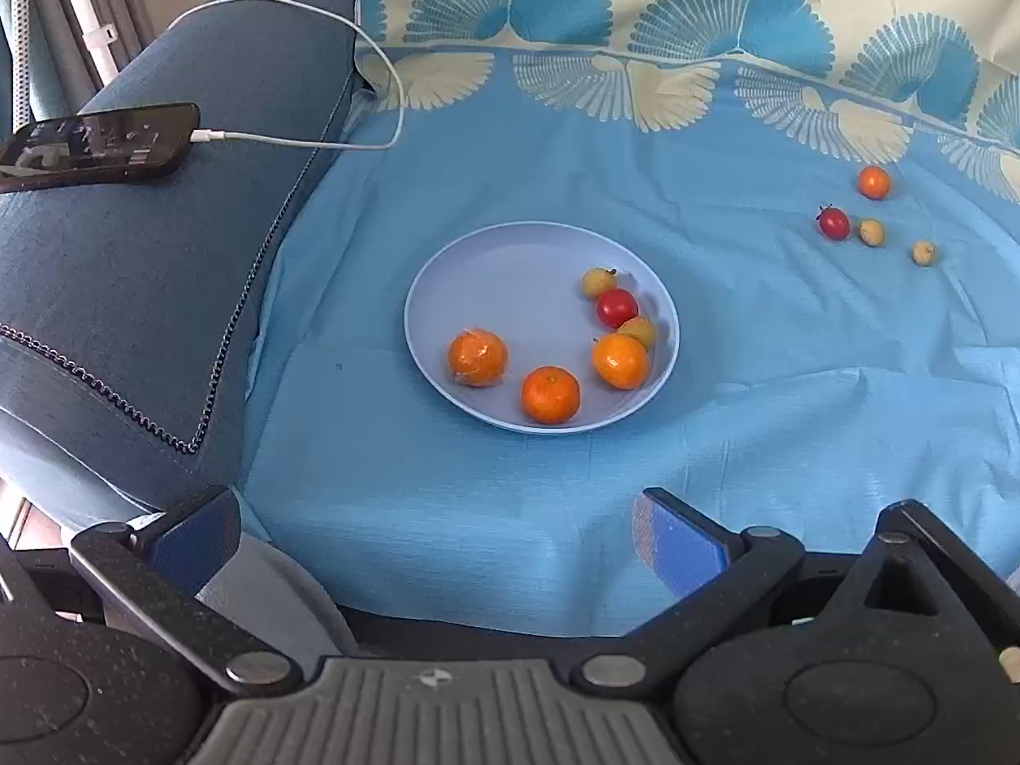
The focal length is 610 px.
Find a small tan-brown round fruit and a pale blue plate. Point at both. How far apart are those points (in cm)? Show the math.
Small tan-brown round fruit: at (599, 278), depth ~ 44.5 cm
Pale blue plate: at (508, 278), depth ~ 46.8 cm
Difference in the image plane ~ 6.7 cm
Depth difference = 46.8 - 44.5 = 2.3 cm
Total distance = sqrt(difference in the image plane**2 + depth difference**2) = sqrt(6.7**2 + 2.3**2) = 7.1 cm
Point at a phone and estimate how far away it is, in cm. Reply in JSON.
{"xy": [125, 142], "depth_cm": 35.2}
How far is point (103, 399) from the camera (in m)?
0.285
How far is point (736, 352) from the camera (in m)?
0.421
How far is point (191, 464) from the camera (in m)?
0.336
